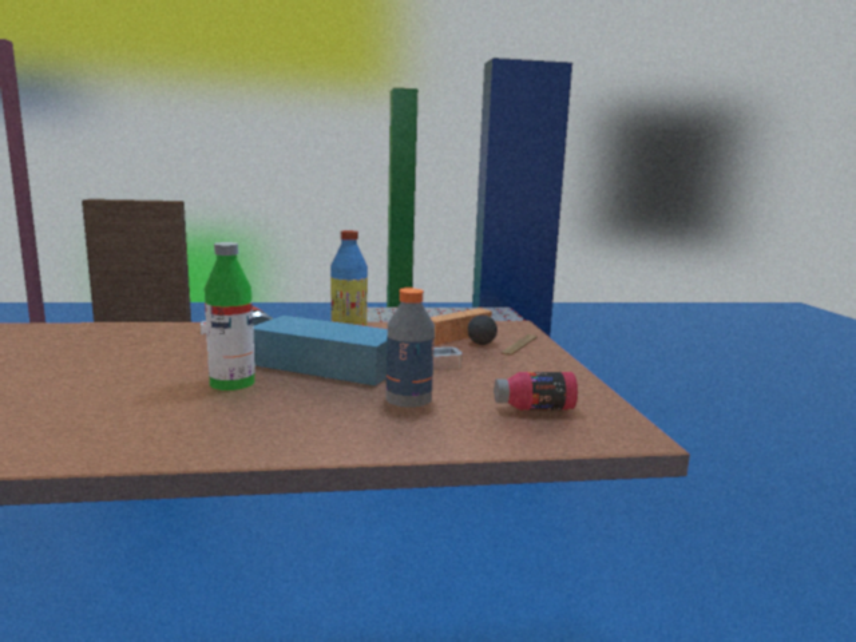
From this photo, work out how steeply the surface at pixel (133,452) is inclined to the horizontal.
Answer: 0°
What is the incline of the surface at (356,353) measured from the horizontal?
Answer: 90°
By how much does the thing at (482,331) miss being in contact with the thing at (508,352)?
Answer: 0.028 m
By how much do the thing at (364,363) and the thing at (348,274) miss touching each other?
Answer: 0.063 m
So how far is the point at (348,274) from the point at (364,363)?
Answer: 0.210 m
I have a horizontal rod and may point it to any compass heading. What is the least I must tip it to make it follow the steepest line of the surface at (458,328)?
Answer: 90°
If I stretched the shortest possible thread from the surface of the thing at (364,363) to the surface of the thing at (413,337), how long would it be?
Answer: 0.033 m
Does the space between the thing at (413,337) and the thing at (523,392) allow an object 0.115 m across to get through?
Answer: no
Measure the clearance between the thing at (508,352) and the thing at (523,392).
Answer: 0.204 m
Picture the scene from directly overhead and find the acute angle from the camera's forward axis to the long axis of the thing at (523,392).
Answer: 83°
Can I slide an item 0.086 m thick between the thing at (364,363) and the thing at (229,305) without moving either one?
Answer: no
